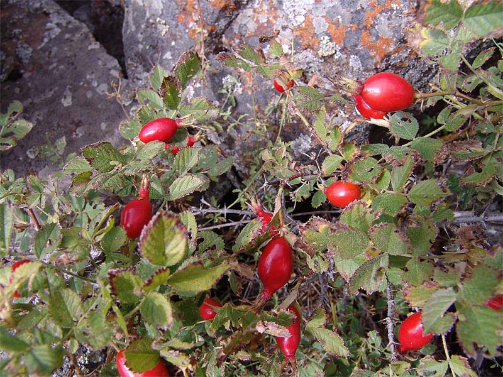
- I wonder if the thorny stem @ (390,323) is further away from the camera than the green leaf @ (196,278).
- Yes.
- What's the distance to pixel (324,53) from the camera position? Report lengths in millimeters.
- 275mm.
- Figure out whether the elongated red fruit @ (275,266) or pixel (335,3) is nearer the camera.
- The elongated red fruit @ (275,266).
- Depth to pixel (152,56), please. Report lengths in millimeters.
- 315mm.
- Let me check the distance from the elongated red fruit @ (275,266) to the green leaf @ (196,278). Report lengths in millimeters.
- 43mm.
- If I'm looking through this camera, how far away is pixel (156,252)? Report lengths in millimeters.
- 171mm.
